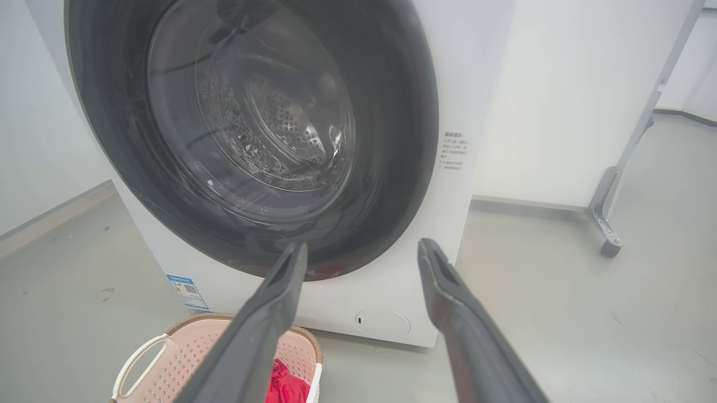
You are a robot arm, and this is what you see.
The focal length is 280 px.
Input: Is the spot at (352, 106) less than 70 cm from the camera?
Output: yes
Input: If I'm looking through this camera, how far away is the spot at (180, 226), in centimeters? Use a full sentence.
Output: The distance between the lens and the spot at (180, 226) is 41.5 cm.
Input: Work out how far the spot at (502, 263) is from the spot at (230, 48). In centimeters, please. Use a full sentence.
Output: The spot at (230, 48) lies at a distance from the spot at (502, 263) of about 73.8 cm.
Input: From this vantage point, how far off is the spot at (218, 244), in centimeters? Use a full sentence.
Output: In this image, the depth of the spot at (218, 244) is roughly 42.5 cm.
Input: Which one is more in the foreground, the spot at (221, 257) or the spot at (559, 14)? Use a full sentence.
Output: Between the spot at (221, 257) and the spot at (559, 14), the one more in the foreground is the spot at (221, 257).
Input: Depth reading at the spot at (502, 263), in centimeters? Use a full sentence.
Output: Seen from the camera, the spot at (502, 263) lies at a depth of 72.4 cm.
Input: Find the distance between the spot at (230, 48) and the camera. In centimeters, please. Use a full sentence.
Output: From where the picture was taken, the spot at (230, 48) is about 34.3 cm away.
